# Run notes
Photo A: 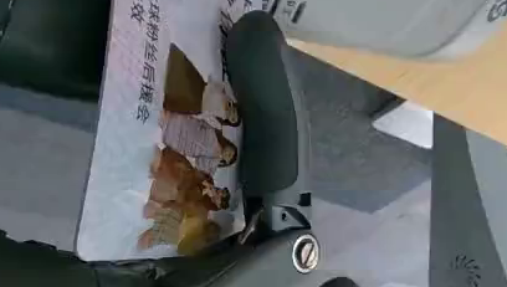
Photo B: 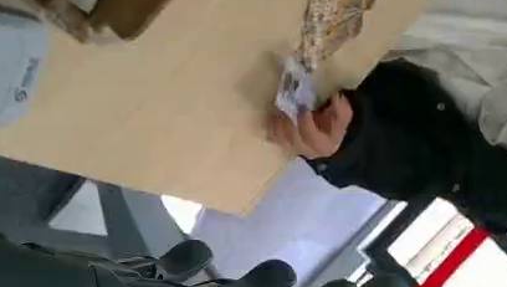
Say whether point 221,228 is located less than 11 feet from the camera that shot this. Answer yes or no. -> Yes
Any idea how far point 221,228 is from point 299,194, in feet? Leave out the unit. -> 1.5
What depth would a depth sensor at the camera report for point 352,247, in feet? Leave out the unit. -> 11.8
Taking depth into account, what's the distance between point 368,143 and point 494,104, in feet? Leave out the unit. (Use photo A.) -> 4.5
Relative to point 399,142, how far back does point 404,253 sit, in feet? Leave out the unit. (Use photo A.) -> 2.4
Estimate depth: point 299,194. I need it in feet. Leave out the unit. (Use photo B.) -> 8.5
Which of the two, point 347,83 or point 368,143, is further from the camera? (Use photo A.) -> point 368,143
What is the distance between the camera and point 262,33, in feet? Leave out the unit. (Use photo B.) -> 1.8
